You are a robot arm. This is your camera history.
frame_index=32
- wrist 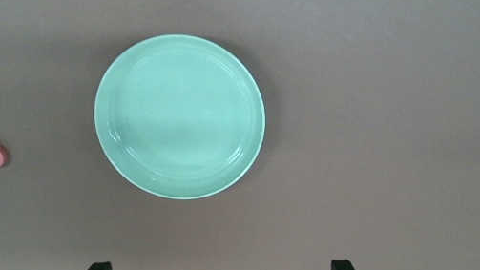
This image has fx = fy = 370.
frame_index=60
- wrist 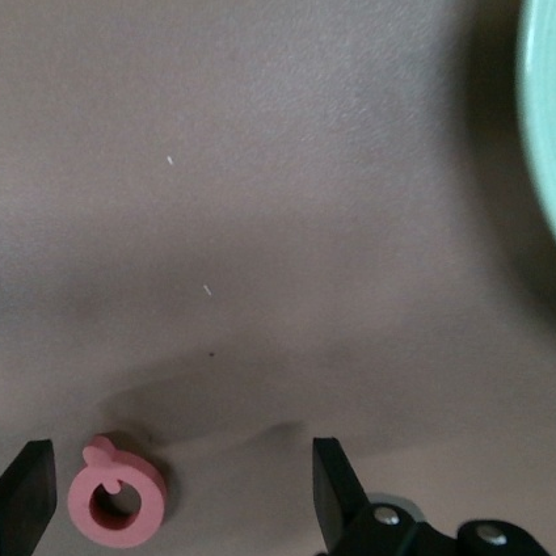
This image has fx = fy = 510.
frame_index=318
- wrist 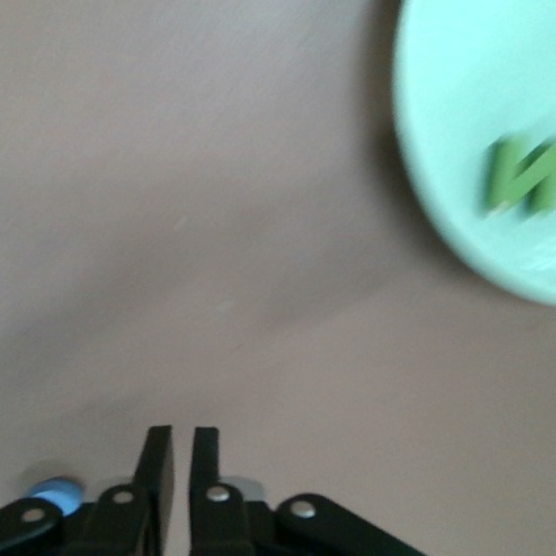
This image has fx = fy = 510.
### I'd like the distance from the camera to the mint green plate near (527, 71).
20.6 centimetres

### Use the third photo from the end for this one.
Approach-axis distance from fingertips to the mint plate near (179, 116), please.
29.4 centimetres

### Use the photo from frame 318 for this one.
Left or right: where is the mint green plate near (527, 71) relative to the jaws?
right

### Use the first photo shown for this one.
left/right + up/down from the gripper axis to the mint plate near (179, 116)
6.7 centimetres to the left, 4.6 centimetres up

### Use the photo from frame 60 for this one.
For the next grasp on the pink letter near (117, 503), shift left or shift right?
left

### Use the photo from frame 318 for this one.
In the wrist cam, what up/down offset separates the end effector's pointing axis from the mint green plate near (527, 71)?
13.5 centimetres up

